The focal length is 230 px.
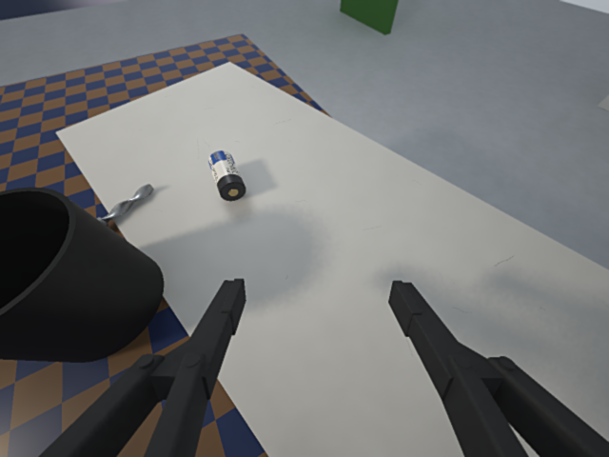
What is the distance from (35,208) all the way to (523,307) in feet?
1.144

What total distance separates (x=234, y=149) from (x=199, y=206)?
8.9cm

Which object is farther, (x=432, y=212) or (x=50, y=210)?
(x=432, y=212)

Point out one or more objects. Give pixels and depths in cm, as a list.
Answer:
- battery (226, 176): 22.1 cm
- mug (77, 286): 11.9 cm

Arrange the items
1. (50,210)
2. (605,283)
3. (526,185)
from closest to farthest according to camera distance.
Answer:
(50,210) → (605,283) → (526,185)

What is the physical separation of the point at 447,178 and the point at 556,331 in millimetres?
1278

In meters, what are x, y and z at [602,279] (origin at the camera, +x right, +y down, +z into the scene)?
(0.246, 0.042, 0.189)

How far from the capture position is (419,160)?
1.324 m

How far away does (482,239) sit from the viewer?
21.0 cm

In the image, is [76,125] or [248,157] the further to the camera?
[76,125]

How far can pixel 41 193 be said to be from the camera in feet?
0.440

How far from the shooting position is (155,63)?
412 mm

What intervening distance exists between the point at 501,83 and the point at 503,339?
242.2 centimetres

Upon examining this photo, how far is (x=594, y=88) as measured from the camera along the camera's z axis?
171.1 cm

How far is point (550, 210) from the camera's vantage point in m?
1.124

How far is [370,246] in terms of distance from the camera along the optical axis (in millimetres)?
208

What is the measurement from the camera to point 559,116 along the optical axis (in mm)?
1529

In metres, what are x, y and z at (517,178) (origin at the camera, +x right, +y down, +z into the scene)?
(1.148, -0.270, 1.240)
